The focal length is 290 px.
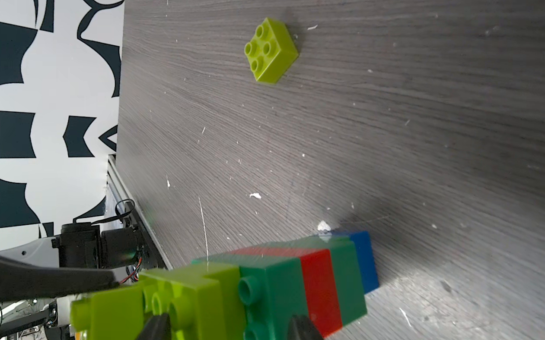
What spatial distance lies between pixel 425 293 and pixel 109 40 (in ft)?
2.389

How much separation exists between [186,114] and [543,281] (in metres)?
0.341

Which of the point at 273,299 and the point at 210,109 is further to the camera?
the point at 210,109

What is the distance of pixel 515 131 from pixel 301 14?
14.9 centimetres

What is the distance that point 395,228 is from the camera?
174mm

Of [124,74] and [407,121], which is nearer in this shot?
[407,121]

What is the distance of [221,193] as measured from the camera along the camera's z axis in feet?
1.020

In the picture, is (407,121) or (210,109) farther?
(210,109)

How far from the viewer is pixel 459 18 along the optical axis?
0.148 meters

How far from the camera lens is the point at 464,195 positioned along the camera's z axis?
15.0cm

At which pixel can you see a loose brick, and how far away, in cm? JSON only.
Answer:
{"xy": [270, 50], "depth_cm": 21.3}

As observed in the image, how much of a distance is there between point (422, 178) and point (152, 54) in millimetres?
451

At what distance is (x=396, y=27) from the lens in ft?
0.555

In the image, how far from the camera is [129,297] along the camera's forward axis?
113 millimetres

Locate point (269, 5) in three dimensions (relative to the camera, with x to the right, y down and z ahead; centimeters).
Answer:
(-0.5, -13.0, 24.5)

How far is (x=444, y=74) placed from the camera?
0.153 meters

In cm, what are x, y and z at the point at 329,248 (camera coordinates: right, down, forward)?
(2.5, 3.3, 13.8)

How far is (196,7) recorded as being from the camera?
0.339 meters
